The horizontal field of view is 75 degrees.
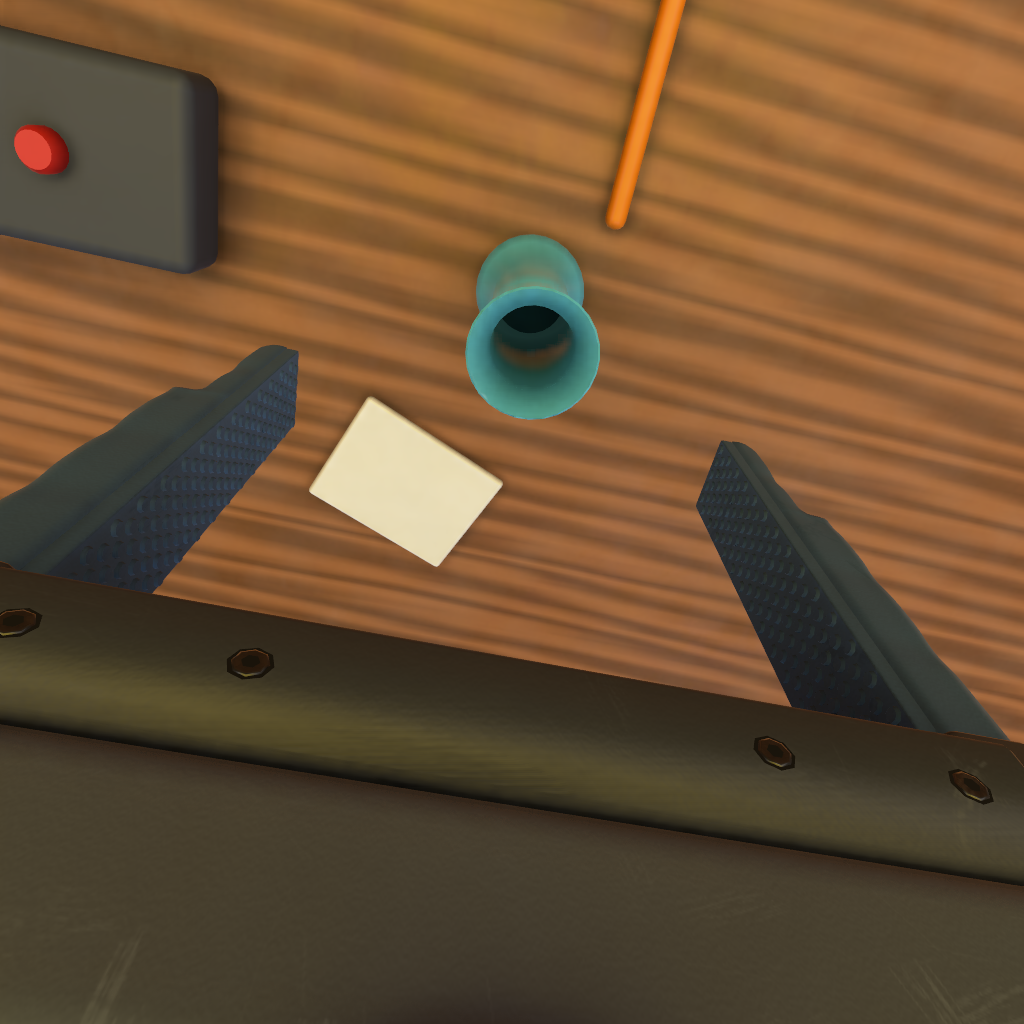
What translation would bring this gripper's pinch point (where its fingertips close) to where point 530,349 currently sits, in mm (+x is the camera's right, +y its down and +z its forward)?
(11, -57, 128)

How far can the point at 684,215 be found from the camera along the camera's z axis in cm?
35.6

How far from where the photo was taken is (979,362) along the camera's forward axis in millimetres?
390

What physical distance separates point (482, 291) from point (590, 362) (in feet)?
0.428

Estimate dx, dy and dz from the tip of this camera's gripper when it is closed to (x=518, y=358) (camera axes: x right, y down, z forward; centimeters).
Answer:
(0.4, -4.8, 10.9)

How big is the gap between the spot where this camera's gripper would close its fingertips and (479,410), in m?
0.207

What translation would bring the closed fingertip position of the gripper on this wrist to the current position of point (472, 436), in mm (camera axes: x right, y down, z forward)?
(-23, -22, 211)

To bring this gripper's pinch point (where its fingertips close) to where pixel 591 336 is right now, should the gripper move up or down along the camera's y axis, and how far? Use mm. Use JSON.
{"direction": "up", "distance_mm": 42}

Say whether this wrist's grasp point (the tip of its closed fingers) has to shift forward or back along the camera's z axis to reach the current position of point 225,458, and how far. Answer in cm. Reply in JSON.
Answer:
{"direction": "back", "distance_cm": 5.4}

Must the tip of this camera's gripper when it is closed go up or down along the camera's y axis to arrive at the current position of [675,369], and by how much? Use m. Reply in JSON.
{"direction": "up", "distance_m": 0.059}

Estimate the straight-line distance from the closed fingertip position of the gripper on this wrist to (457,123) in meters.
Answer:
0.217

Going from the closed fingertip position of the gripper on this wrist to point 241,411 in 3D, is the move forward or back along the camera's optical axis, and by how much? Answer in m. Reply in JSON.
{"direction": "back", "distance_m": 0.050}

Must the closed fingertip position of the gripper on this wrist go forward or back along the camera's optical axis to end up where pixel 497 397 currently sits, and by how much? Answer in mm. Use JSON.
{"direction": "forward", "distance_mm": 62}

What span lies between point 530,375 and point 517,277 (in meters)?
0.050

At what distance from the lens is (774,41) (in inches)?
12.56

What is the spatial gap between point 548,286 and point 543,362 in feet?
0.113

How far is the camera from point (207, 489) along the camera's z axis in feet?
0.477

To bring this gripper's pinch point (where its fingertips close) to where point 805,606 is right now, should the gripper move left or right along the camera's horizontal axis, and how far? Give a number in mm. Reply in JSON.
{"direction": "right", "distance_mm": 62}

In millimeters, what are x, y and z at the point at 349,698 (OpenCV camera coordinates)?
(-17, 19, 69)

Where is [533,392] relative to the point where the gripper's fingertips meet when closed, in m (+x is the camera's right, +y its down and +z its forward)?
(0.010, -0.024, 0.068)
